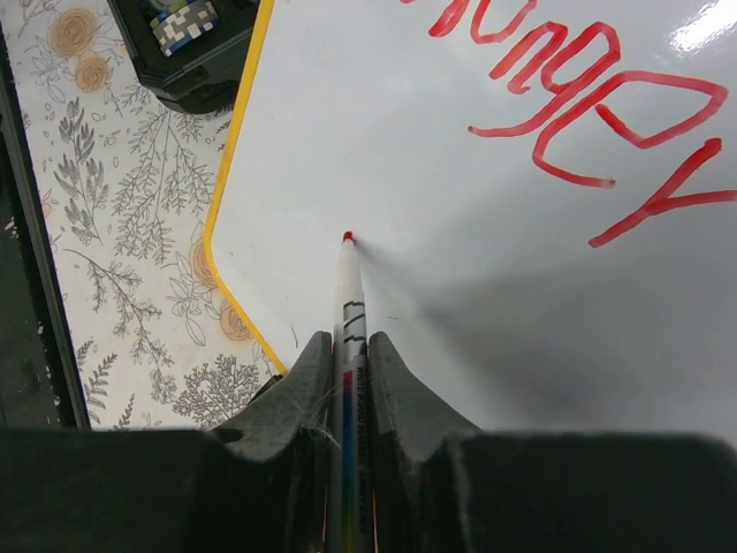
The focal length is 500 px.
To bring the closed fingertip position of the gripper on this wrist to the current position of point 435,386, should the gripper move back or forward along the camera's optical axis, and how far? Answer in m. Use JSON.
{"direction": "forward", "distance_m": 0.039}

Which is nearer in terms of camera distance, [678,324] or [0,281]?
[678,324]

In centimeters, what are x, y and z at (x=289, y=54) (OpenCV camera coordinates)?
(-2.8, -7.7, 17.2)

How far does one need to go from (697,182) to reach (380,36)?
0.299 feet

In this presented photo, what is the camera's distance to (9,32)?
1.214ft

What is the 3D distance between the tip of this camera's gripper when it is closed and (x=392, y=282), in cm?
4.1

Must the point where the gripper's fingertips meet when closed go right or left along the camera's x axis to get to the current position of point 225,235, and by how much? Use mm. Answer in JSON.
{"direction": "left", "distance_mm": 68}

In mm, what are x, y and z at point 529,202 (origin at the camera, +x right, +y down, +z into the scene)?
(43, -20, 134)

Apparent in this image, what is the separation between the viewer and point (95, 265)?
12.76 inches

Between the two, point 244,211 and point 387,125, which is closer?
point 387,125

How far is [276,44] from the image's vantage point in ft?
0.572

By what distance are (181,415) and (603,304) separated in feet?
0.833

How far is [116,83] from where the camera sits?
0.346 metres

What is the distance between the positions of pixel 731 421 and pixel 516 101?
0.093 metres

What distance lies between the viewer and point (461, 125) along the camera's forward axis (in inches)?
5.48

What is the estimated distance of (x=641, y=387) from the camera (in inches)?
5.22

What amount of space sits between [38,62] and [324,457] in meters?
0.403

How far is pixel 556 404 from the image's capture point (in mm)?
154

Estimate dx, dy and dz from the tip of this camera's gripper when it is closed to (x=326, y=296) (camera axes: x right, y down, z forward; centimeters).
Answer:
(-1.3, -1.1, 6.6)

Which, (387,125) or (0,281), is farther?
(0,281)

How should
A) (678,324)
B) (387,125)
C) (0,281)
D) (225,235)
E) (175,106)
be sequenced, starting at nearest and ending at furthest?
(678,324) < (387,125) < (225,235) < (175,106) < (0,281)

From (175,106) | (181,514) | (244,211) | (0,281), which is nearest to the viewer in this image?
(181,514)

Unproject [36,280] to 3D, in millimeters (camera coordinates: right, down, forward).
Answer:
(-226, 3, 329)

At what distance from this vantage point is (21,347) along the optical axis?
1.049ft

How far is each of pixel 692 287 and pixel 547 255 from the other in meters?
0.034

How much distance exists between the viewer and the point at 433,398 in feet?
0.308
